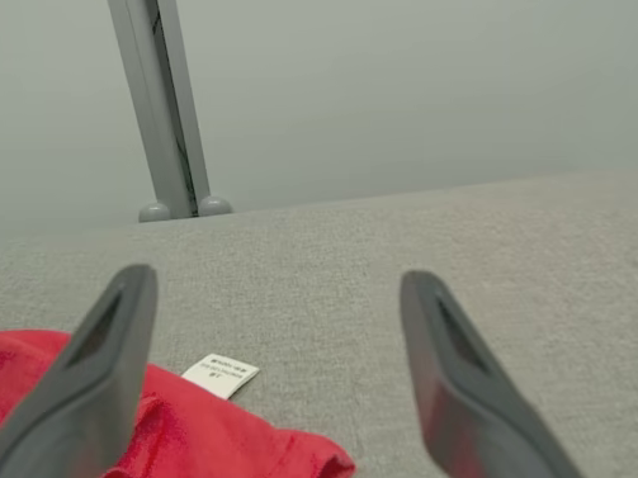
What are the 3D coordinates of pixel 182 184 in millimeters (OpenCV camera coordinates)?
(-156, -62, 701)

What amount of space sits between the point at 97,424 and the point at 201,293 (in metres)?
0.238

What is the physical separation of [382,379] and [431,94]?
0.468 meters

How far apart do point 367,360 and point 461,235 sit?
0.122 m

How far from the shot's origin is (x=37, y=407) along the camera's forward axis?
74mm

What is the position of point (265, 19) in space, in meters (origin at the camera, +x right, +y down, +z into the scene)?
(-0.053, -0.216, 0.614)

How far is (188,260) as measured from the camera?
0.353 metres

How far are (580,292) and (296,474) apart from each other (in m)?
0.171

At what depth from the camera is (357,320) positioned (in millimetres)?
282

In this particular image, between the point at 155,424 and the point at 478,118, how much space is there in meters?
0.546

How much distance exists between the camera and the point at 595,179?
41.3 cm

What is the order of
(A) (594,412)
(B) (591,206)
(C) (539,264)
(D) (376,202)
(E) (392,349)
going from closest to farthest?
(A) (594,412), (E) (392,349), (C) (539,264), (B) (591,206), (D) (376,202)

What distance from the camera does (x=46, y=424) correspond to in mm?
72

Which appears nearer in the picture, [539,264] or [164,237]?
[539,264]

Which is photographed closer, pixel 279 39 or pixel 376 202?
pixel 376 202

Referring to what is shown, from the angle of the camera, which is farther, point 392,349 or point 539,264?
point 539,264

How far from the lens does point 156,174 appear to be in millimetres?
690

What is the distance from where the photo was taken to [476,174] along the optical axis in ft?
2.310

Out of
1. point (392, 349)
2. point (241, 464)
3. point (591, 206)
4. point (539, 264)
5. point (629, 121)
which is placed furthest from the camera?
point (629, 121)

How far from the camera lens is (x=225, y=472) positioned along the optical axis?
19.9 cm

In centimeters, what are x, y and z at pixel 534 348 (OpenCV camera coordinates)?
(8.9, 4.5, 26.0)

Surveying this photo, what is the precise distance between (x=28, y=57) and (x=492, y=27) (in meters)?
0.467

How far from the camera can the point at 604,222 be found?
13.87 inches
